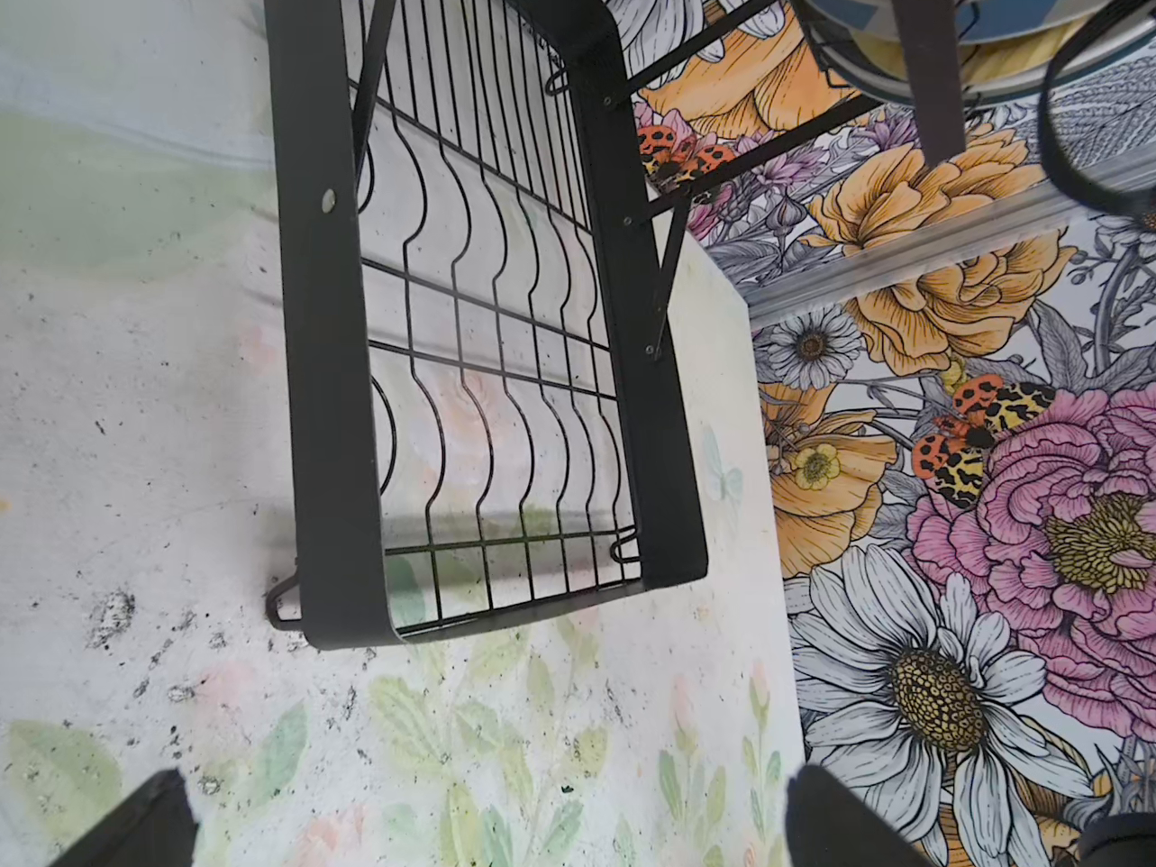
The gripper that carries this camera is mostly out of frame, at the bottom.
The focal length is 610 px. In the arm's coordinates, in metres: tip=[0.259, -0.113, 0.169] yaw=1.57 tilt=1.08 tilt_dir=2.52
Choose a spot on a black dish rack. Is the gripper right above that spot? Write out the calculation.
Black dish rack: at (323, 333)
Where the gripper would land: (116, 751)
Offset right in the image: about 0.025 m
Offset up in the image: about 0.132 m
Image right, in the arm's axes = (cos(yaw), sin(yaw)) = (cos(1.57), sin(1.57)) = (0.001, 1.000)
Image up, in the arm's axes = (-sin(yaw), cos(yaw)) = (-1.000, 0.001)
Move = offset right * image right + offset up * image up = 0.025 * (0.001, 1.000) + 0.132 * (-1.000, 0.001) = (-0.132, 0.025) m
Target = tip + move = (0.259, -0.113) + (-0.132, 0.025) = (0.127, -0.088) m
Length of the move = sqrt((-0.132)^2 + 0.025^2) = 0.134 m
Lined up (within 0.02 m)? 0.134 >= 0.02, so no
